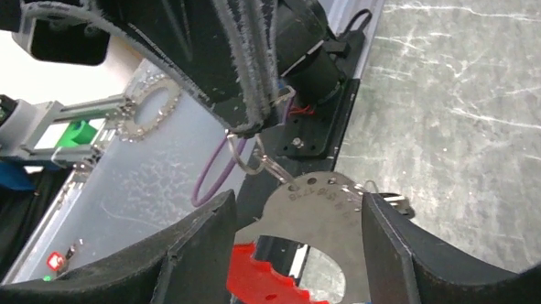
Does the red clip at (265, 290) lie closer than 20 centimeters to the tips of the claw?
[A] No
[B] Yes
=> [B]
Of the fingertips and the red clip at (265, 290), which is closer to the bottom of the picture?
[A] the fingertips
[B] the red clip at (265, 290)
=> [B]
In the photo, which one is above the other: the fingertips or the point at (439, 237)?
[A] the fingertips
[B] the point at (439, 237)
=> [A]
